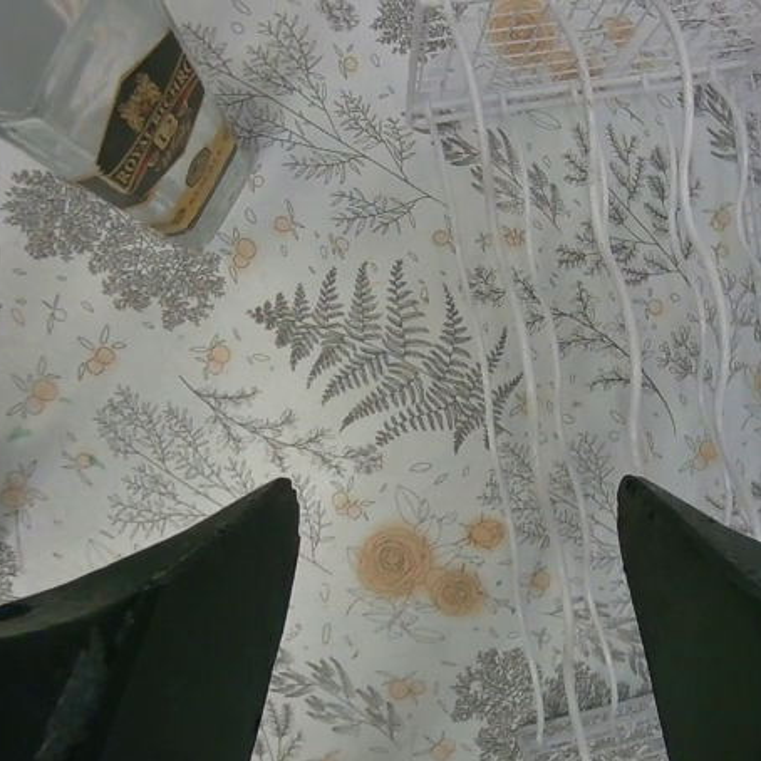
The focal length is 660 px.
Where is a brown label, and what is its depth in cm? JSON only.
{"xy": [160, 93], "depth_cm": 22.2}
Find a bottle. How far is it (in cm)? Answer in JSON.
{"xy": [89, 84], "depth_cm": 18.5}
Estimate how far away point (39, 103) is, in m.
0.17
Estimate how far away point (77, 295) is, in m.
0.35
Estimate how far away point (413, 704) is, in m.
0.39
